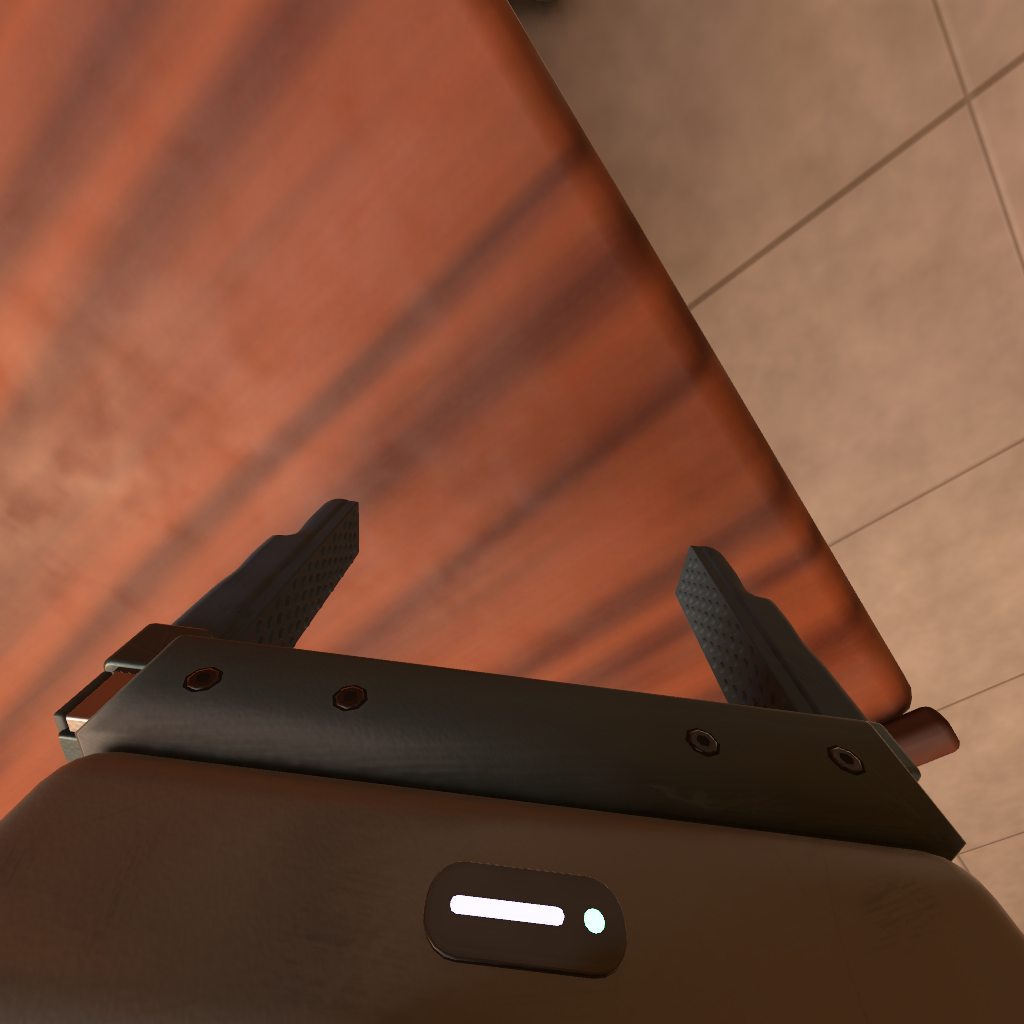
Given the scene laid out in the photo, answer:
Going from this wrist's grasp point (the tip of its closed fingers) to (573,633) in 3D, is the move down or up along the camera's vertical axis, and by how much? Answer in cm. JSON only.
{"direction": "down", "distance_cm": 4.1}

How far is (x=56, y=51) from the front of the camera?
0.449 feet

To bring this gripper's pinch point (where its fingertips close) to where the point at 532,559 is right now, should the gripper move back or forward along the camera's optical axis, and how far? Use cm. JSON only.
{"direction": "forward", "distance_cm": 3.4}

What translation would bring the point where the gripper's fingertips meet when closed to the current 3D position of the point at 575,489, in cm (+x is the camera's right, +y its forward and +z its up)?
(2.1, 2.1, 2.1)

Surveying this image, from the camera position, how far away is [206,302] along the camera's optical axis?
6.39 inches

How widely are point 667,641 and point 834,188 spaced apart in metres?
0.933

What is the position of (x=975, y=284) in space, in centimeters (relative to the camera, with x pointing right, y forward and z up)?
(80.1, 82.4, 39.3)

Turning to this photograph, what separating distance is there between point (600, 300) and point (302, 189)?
99 mm

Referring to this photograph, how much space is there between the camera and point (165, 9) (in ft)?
0.434

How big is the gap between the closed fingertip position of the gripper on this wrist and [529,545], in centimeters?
3.1

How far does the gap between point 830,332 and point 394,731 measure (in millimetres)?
1057

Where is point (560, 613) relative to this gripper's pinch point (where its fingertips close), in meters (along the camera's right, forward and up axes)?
(0.018, 0.044, -0.032)

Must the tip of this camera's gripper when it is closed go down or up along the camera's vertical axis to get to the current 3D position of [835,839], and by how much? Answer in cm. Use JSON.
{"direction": "down", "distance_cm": 2.8}

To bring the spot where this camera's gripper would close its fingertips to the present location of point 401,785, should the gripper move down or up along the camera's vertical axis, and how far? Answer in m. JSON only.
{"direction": "down", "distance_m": 0.021}

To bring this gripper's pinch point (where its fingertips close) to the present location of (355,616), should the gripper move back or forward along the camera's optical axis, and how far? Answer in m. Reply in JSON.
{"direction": "forward", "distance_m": 0.049}

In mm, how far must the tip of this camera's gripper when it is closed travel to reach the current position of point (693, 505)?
72

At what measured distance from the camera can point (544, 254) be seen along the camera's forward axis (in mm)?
152

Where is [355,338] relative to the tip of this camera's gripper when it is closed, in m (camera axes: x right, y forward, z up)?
(-0.057, 0.002, 0.073)

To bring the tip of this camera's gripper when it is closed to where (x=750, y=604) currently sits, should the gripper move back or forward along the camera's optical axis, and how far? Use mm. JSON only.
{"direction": "back", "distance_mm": 36}

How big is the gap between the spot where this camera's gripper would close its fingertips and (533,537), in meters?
0.030
